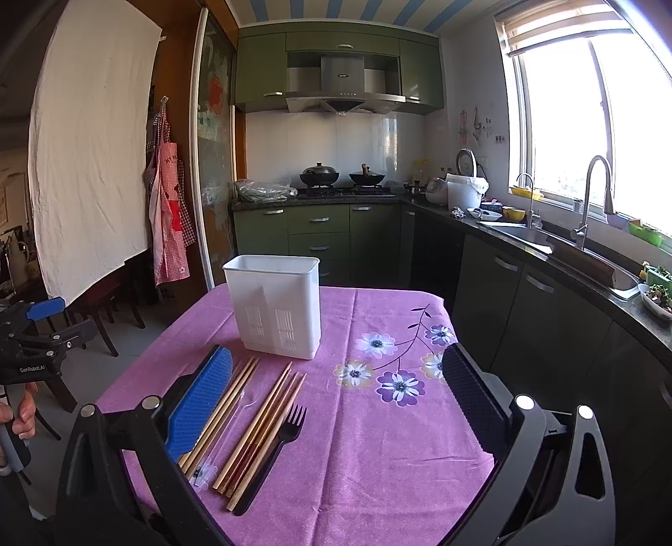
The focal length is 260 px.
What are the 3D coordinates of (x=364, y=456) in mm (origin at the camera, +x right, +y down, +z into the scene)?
(36, 207, 245)

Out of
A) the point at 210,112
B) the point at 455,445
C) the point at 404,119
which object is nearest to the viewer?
the point at 455,445

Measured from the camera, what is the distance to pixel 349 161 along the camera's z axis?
2.23 metres

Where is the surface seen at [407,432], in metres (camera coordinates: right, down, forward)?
(0.092, 0.194, 0.272)

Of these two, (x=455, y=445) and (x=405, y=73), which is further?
(x=405, y=73)

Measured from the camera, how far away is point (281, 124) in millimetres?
2030

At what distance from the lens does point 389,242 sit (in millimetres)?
2009

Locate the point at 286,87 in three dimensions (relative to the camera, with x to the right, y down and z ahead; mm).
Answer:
(-367, -1470, 1596)

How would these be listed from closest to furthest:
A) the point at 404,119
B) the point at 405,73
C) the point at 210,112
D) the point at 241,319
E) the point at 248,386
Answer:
1. the point at 248,386
2. the point at 241,319
3. the point at 210,112
4. the point at 405,73
5. the point at 404,119

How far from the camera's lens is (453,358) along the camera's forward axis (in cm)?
9.5

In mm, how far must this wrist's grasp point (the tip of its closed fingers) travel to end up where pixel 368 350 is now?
316

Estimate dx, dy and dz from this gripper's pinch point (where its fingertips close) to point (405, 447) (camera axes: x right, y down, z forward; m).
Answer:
(0.084, 0.166, 0.122)

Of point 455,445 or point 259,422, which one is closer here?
point 455,445

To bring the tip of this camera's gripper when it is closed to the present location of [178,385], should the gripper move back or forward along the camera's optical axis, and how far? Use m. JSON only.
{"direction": "back", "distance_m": 0.053}

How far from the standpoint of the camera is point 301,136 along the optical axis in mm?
2094

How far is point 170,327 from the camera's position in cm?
48.4

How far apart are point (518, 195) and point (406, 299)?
1294 mm

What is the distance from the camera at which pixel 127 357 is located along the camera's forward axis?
4.281 feet

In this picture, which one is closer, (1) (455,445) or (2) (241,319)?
(1) (455,445)

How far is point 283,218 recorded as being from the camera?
1.86 meters

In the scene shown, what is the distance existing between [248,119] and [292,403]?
7.981 ft

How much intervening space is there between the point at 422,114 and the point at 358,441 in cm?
270.7

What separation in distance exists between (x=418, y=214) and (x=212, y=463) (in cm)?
164.7

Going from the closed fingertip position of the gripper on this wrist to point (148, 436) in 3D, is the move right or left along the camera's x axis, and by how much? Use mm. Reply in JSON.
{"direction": "left", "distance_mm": 55}

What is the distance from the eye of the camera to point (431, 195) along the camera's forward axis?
1.55m

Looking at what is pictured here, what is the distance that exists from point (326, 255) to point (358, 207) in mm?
449

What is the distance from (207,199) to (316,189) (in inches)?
39.19
